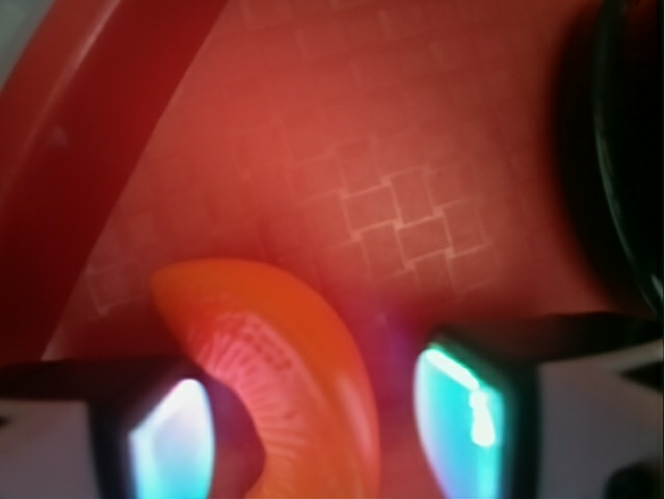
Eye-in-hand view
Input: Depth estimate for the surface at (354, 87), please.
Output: 61 mm
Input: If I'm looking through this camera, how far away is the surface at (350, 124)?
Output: 62 mm
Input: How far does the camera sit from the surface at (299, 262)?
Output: 62 mm
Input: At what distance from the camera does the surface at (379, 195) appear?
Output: 63 mm
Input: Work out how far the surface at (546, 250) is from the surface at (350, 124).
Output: 46 mm
